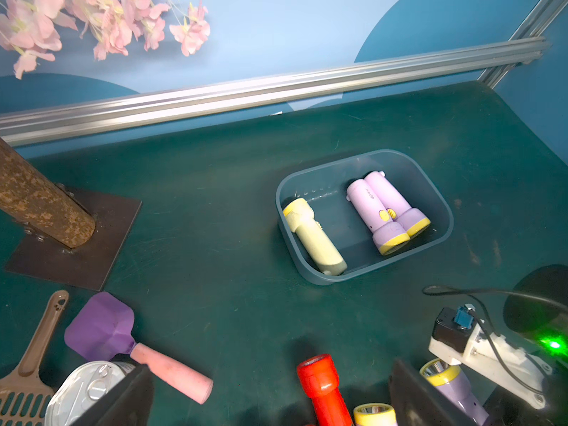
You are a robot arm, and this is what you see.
[INFO] shift to point the jaws at the tin can: 179 mm to the left, 150 mm down
[INFO] Wrist-cam up/down from the gripper axis toward the pink handle: down
[INFO] fingertips nearer the pale green flashlight or the brown plate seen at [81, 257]: the pale green flashlight
[INFO] gripper aim correction toward the brown slotted scoop: 284 mm to the left, 166 mm down
[INFO] the pink handle sideways correction: 114 mm to the left
[INFO] the slate-blue storage box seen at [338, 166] left-right relation to gripper: right
[INFO] the tin can distance from lens: 234 mm
[INFO] fingers to the brown slotted scoop forward along the gripper's axis: 109 mm
